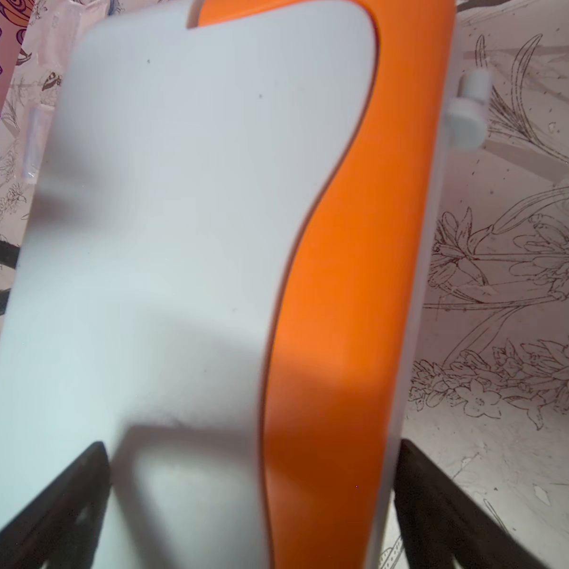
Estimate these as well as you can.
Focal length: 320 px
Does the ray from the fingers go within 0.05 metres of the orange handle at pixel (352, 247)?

no

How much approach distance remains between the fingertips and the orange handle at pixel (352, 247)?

approximately 7 millimetres

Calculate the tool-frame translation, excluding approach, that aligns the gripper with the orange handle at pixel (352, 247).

24 millimetres to the right, 61 millimetres up

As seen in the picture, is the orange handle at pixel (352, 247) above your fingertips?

yes

